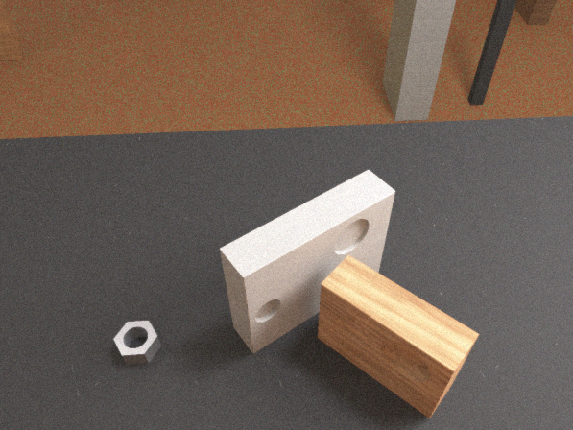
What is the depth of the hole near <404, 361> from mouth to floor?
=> 0.015 m
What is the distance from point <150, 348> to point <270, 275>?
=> 0.133 m
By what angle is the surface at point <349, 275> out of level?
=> 0°
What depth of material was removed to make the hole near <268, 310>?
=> 0.005 m
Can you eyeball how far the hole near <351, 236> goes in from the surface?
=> 0.004 m
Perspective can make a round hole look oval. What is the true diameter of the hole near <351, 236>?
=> 0.037 m
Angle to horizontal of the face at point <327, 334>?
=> 90°
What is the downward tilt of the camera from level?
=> 47°
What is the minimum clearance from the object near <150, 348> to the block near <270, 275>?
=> 0.065 m
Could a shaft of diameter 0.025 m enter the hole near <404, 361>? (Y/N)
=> Y
